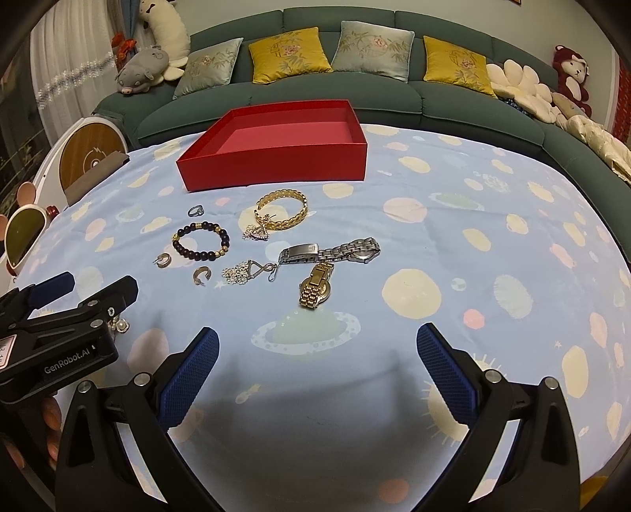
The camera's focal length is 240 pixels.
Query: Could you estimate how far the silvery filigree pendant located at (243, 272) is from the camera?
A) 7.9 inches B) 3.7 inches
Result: A)
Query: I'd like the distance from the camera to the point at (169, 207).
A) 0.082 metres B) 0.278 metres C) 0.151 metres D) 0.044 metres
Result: B)
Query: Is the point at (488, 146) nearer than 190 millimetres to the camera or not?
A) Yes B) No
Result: B)
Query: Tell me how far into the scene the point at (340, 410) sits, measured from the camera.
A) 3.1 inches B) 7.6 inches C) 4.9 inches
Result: C)
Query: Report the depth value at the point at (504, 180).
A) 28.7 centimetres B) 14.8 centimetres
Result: A)
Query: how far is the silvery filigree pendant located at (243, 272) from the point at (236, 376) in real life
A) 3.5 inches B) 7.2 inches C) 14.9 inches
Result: A)
